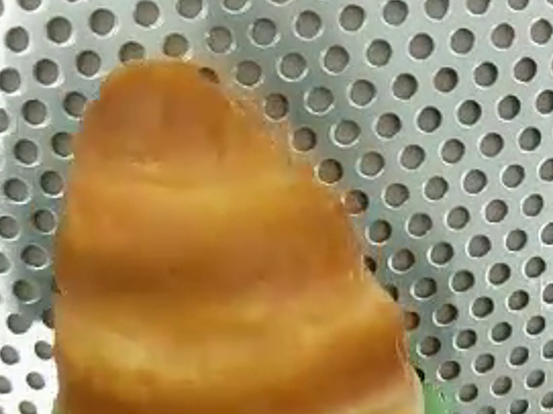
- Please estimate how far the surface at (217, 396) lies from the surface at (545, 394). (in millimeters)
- 100 mm
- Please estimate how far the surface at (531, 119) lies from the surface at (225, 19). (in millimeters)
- 63 mm
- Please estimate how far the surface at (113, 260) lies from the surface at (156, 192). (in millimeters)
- 11 mm
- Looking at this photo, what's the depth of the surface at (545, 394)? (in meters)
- 0.163 m
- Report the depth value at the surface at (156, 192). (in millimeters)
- 99 mm
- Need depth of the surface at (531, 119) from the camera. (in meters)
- 0.140 m
